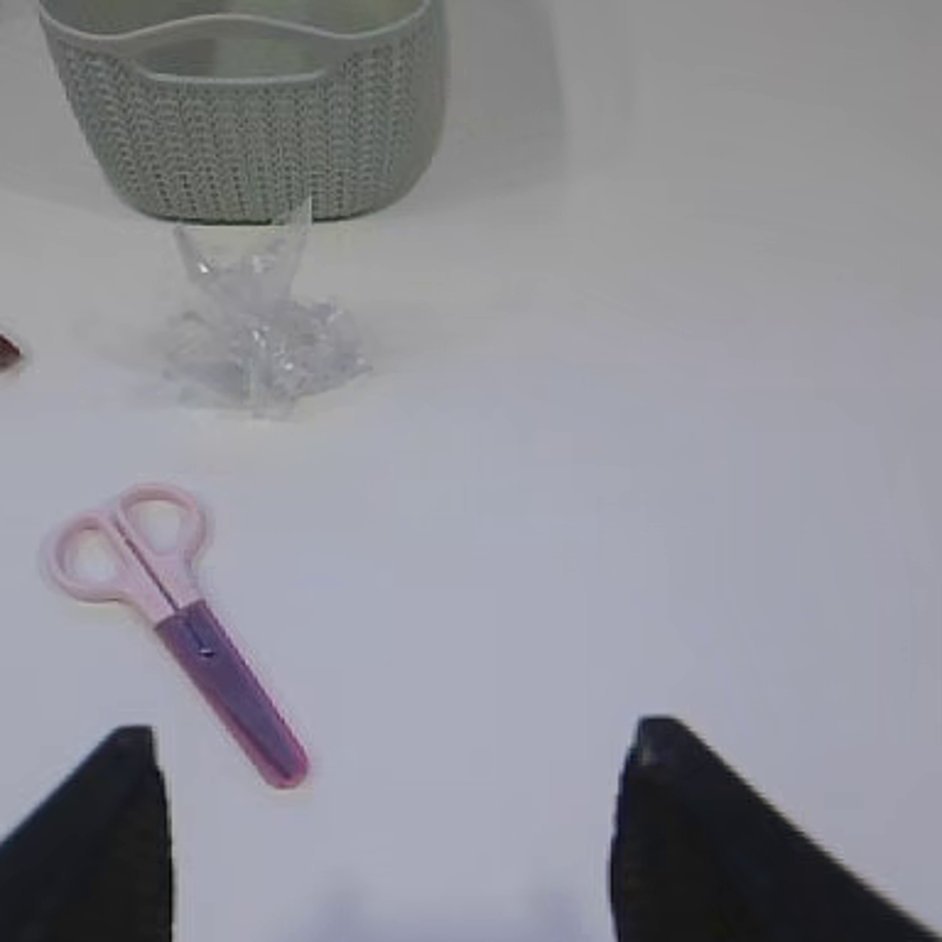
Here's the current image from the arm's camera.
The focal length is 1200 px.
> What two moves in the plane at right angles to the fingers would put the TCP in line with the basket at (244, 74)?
44 mm to the left / 34 mm up
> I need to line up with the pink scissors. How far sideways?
62 mm to the left
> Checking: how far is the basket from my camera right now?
437 mm
